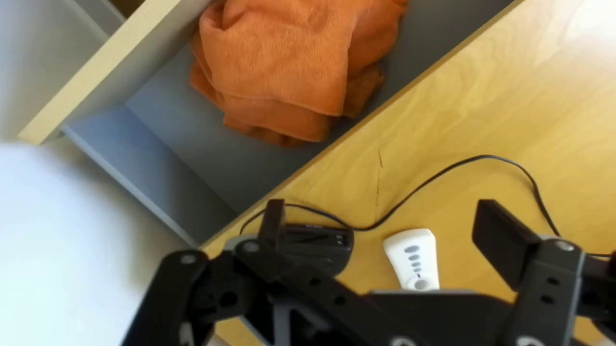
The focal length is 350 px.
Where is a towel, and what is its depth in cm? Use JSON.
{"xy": [284, 62], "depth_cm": 50.2}
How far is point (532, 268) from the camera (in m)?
0.095
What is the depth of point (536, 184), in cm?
42.3
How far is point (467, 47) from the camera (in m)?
0.361
